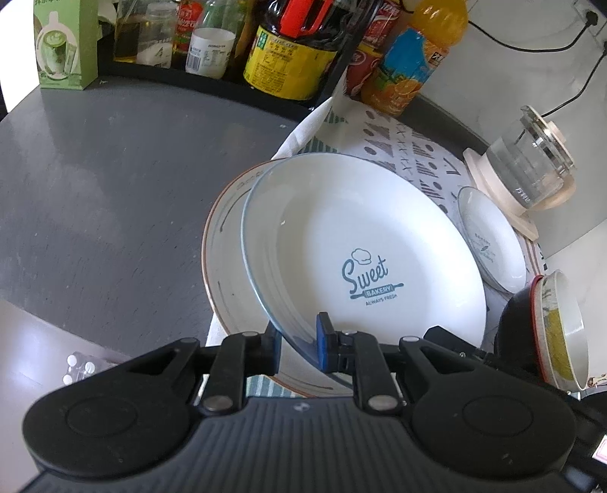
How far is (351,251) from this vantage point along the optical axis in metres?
0.212

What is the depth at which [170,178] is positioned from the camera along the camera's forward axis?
0.225m

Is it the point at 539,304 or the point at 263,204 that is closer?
the point at 263,204

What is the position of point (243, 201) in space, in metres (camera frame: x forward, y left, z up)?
(0.199, 0.041, 0.037)

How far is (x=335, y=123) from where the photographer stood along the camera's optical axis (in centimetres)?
34.6

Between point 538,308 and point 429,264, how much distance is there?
0.142 meters

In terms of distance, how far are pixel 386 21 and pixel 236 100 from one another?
0.256 meters

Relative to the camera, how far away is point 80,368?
0.134 meters

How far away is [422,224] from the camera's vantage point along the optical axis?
23.0cm

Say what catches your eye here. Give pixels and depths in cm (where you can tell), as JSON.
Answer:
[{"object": "Sweet Bakery plate", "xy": [363, 243], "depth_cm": 21.8}, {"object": "patterned cloth", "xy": [413, 147], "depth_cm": 40.4}, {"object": "brown-rimmed plate", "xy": [223, 257], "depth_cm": 17.7}, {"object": "small plate", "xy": [493, 243], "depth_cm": 36.5}, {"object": "stacked bowls", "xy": [557, 325]}]

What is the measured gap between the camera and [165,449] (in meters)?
0.041

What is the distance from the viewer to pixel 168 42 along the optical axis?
24.9 centimetres

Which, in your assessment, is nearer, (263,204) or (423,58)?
(263,204)

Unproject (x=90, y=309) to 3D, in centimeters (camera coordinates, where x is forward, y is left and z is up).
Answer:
(15.5, 14.6, -3.9)

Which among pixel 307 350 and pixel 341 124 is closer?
pixel 307 350

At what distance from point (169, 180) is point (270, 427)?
227 millimetres

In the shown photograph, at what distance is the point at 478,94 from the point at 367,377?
23.32 inches

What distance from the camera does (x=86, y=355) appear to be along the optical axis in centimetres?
14.1
